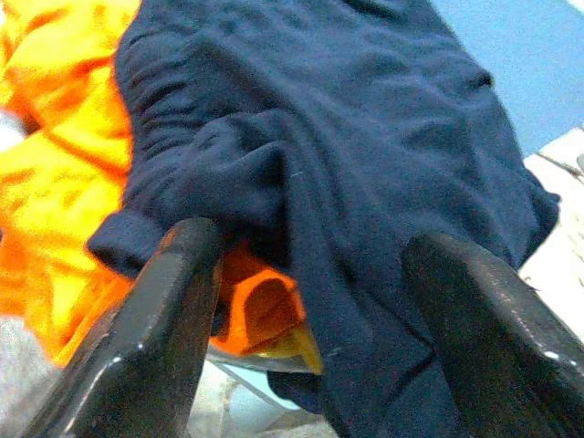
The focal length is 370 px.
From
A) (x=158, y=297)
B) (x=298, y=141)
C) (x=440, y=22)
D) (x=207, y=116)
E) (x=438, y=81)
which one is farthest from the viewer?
(x=440, y=22)

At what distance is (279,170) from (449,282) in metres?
0.055

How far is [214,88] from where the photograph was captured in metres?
0.135

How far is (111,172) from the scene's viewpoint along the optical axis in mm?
139

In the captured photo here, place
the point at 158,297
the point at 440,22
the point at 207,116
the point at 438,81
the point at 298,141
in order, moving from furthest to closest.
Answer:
the point at 440,22
the point at 438,81
the point at 207,116
the point at 298,141
the point at 158,297

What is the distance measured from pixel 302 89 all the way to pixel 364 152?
0.035 m

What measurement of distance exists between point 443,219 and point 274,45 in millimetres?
101

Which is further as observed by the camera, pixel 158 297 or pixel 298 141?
pixel 298 141

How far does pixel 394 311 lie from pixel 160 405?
0.217ft

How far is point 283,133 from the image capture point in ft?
0.376

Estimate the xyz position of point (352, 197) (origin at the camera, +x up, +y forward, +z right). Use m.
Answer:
(0.006, 0.106, 0.017)

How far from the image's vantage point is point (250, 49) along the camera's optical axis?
0.496 ft

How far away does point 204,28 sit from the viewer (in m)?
0.150

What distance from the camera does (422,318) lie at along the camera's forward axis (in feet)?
0.330

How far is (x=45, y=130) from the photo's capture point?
14.1 centimetres

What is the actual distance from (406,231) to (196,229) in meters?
0.065

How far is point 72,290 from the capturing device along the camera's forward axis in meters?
0.118

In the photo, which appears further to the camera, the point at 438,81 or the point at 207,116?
the point at 438,81

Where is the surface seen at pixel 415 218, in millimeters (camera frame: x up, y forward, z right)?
(0, 123, 41)

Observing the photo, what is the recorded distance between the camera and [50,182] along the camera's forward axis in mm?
130

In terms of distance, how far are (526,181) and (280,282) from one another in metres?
0.195

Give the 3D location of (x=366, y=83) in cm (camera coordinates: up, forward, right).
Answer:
(5.9, 16.1, 3.2)

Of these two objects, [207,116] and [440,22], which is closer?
[207,116]
